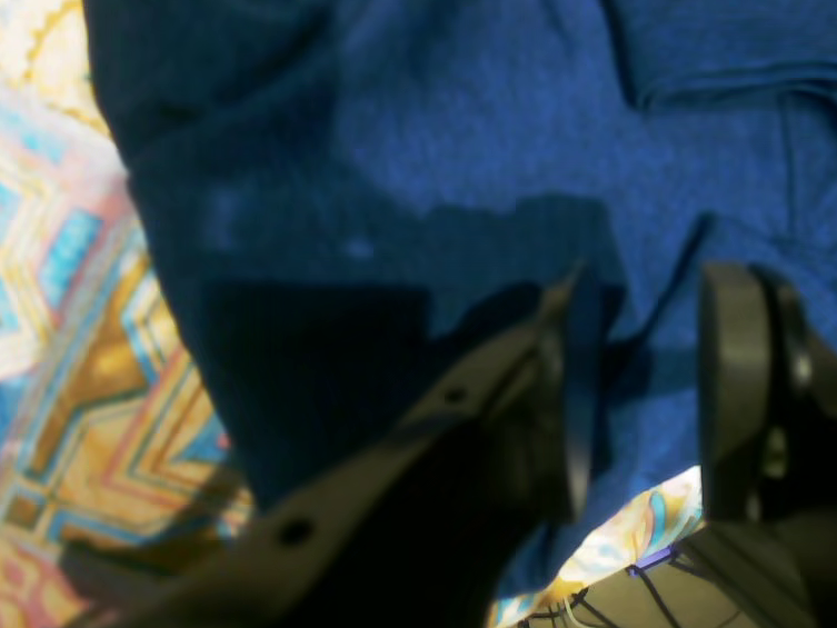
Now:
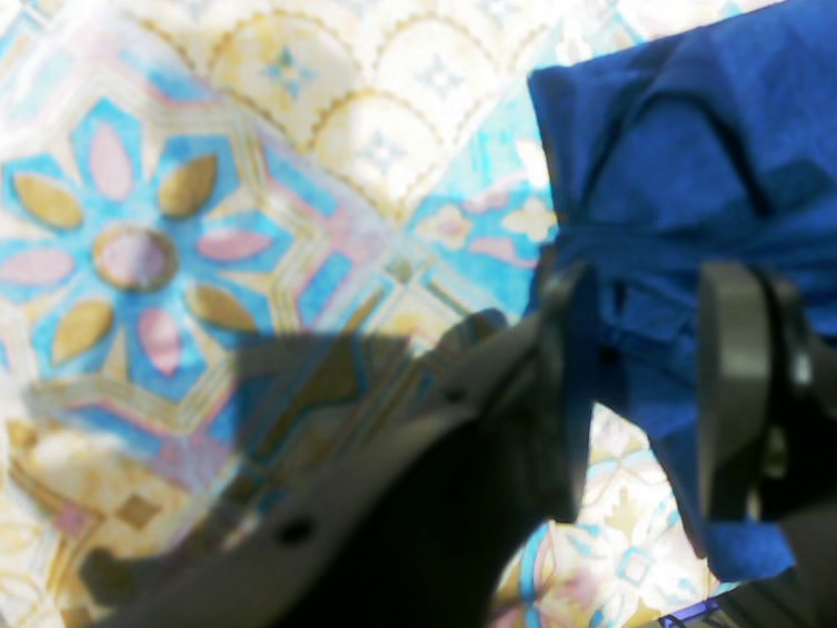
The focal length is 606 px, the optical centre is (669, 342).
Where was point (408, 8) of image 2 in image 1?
out of view
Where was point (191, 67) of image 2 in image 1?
out of view
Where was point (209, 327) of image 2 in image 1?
out of view
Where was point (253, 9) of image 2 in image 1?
out of view
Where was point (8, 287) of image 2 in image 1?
out of view
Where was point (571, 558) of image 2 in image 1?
hidden
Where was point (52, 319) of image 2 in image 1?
out of view
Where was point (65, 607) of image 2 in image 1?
out of view
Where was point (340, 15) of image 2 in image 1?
out of view
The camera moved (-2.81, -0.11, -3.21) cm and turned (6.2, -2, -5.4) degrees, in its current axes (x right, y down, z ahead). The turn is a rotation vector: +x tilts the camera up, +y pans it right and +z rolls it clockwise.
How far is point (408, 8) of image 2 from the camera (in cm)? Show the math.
Same point in image 1: out of view, so can't triangulate
Depth by eye ≈ 17.2 cm
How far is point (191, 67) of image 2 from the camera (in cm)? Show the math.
Same point in image 1: out of view, so can't triangulate
Depth by eye ≈ 15.3 cm
